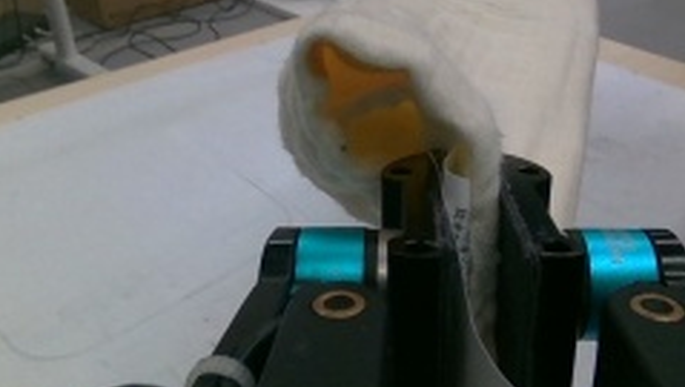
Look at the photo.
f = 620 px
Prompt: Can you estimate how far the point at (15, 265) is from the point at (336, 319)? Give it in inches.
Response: Best guess: 11.7 in.

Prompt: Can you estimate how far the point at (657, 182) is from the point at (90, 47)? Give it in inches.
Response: Best guess: 87.3 in.

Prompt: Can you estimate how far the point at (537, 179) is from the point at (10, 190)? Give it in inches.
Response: Best guess: 13.7 in.

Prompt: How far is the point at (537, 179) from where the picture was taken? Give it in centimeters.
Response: Its depth is about 10.6 cm.

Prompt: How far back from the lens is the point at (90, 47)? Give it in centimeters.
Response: 224.5 cm or so.

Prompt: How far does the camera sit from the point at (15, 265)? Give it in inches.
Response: It's 12.6 in away.

